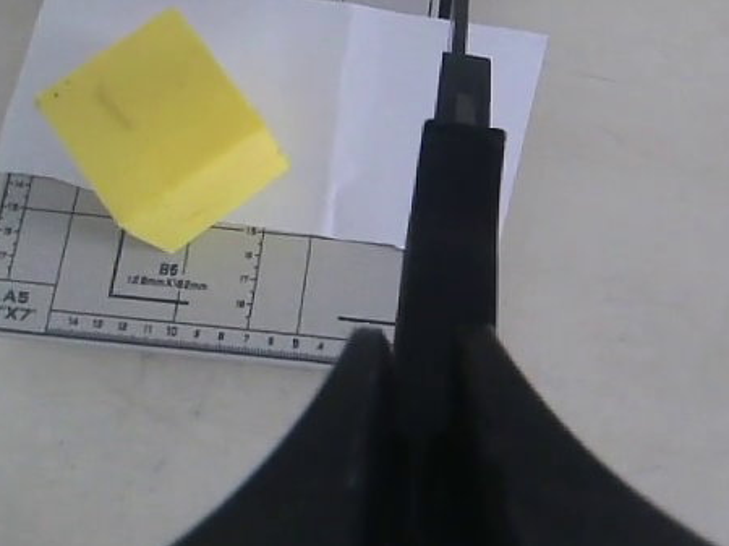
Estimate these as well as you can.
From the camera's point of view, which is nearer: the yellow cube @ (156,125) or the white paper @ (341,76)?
In the comparison between the yellow cube @ (156,125) and the white paper @ (341,76), the closer to the camera is the yellow cube.
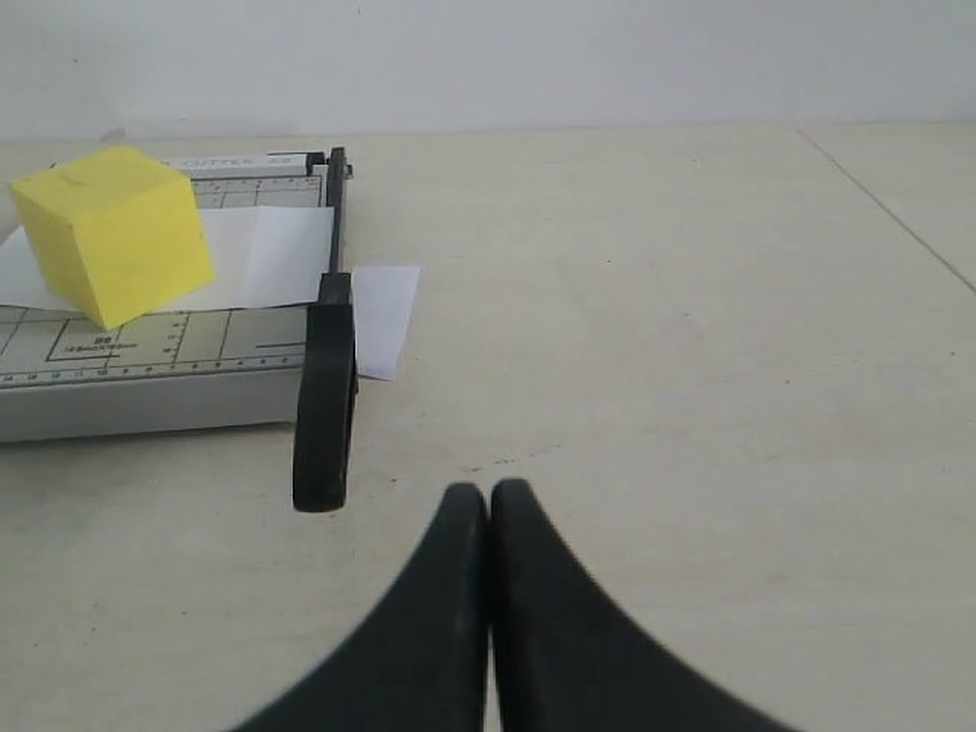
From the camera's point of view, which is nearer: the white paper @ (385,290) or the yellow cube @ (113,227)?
In the comparison between the white paper @ (385,290) and the yellow cube @ (113,227), the closer to the camera is the yellow cube.
